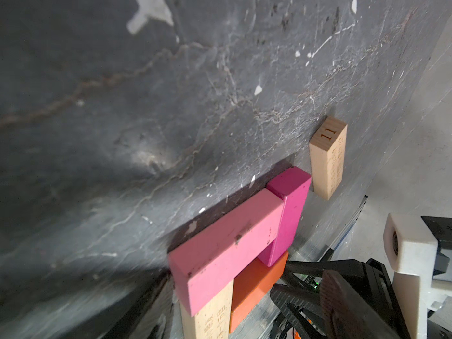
Can you confirm the light pink block at 206,263 lies to the right of the end effector? Write 1 for yes and 0 for no.
0
Please estimate the fingertips' distance from the orange block at 258,277.
5.3 cm
What side-to-side motion aligns the claw with the tan block at 327,143?
right by 5.1 cm
How far is the tan block at 327,143 from me, looking through this camera?
14.1 cm
I want to know how far the light pink block at 206,263 is from the camera.
8.6 cm
